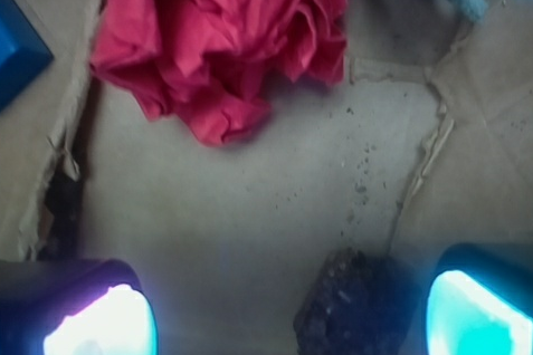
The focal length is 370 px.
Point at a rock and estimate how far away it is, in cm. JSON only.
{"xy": [357, 325], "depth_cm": 9.7}
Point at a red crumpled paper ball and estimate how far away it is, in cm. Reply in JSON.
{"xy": [226, 19], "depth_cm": 6.9}
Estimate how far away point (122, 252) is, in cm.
12.5
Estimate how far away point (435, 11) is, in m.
0.110
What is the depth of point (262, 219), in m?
0.122
